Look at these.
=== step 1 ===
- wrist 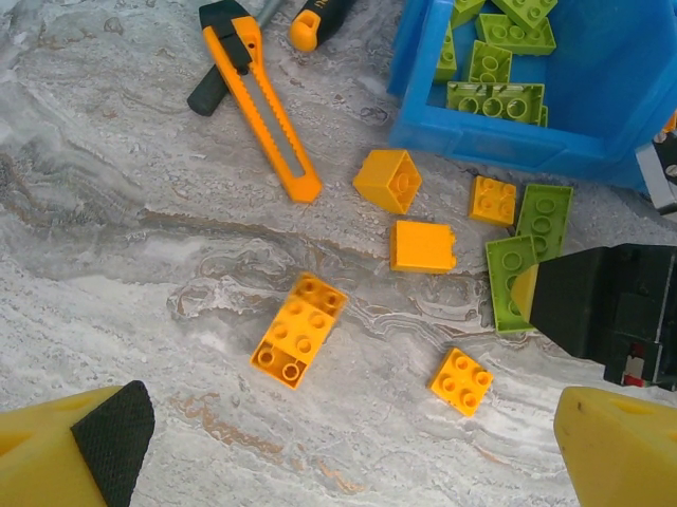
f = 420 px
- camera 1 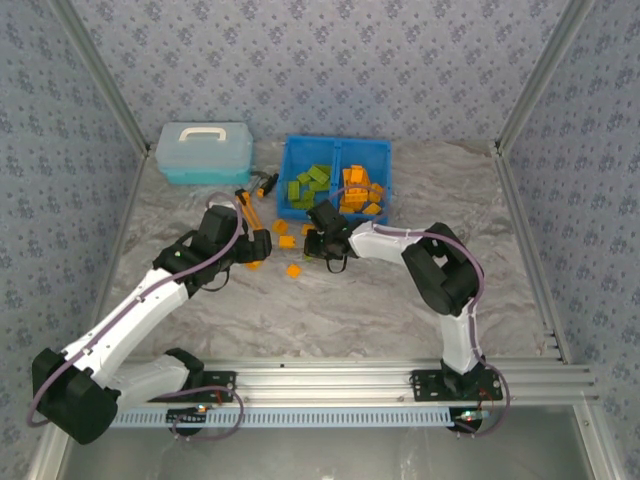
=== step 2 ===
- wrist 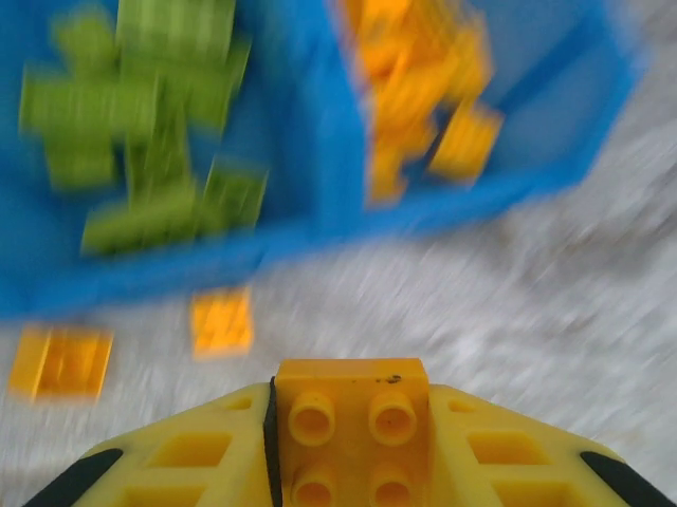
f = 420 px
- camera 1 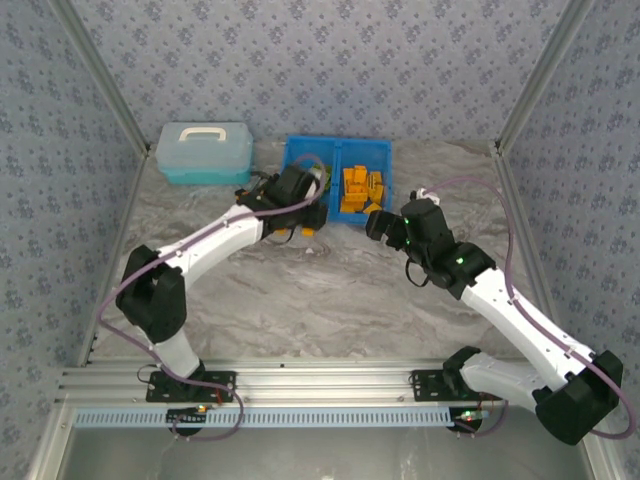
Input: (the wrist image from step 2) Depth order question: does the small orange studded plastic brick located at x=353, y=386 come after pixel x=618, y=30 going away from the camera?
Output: No.
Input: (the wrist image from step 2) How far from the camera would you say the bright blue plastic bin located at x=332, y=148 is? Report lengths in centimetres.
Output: 16.5 cm.
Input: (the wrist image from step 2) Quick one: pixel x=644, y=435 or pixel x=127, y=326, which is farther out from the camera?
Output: Pixel x=644, y=435.
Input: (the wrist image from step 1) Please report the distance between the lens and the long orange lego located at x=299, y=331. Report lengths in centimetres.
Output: 24.4 cm.
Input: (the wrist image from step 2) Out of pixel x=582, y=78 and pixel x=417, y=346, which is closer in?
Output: Pixel x=582, y=78.
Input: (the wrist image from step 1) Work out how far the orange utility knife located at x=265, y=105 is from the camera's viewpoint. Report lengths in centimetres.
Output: 28.7 cm.
